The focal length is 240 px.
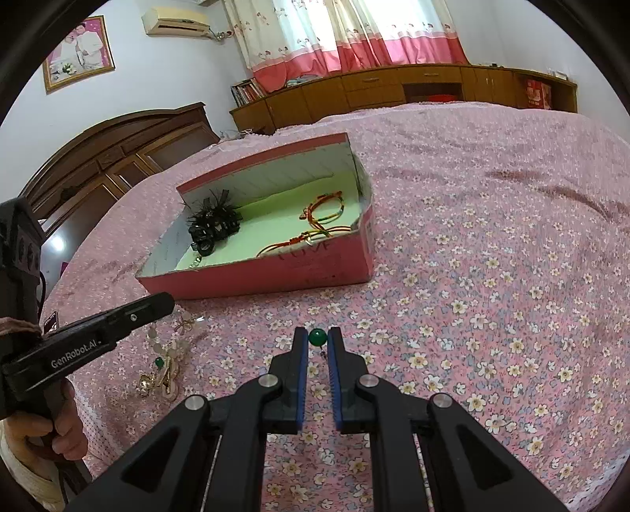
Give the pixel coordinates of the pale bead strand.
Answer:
(154, 338)

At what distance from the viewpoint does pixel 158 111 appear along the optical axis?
3.570ft

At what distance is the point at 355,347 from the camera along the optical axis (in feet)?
0.495

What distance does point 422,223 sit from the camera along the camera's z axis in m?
0.208

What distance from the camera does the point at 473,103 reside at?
78.2 centimetres

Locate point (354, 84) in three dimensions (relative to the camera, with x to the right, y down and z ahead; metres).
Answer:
(0.339, -1.647, 1.612)

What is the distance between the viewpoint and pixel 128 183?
2.960 ft

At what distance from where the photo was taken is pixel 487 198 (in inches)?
7.95

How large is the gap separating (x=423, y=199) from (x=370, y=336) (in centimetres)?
16.7

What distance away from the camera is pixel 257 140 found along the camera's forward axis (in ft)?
3.778

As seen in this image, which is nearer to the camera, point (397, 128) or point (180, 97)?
point (397, 128)

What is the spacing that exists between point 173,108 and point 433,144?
6.245 ft

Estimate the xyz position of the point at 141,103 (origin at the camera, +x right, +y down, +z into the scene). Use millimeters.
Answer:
(-1182, -1149, 995)

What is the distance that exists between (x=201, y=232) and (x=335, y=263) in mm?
202

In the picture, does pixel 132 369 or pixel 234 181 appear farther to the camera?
pixel 234 181

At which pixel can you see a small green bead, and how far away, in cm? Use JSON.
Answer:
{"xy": [318, 338], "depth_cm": 12.2}

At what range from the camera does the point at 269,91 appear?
1875mm

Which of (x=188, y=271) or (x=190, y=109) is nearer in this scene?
(x=188, y=271)

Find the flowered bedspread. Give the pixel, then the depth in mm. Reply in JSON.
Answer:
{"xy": [491, 275], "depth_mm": 145}

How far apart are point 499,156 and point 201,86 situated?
2378mm
